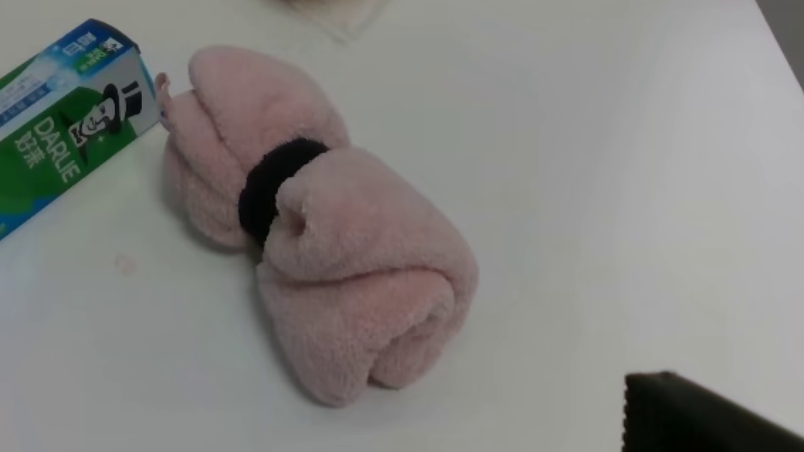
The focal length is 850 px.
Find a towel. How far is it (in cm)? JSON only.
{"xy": [367, 274], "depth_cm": 35.6}
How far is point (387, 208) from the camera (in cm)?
35.6
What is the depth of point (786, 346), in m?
0.41
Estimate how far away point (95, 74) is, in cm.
42.5
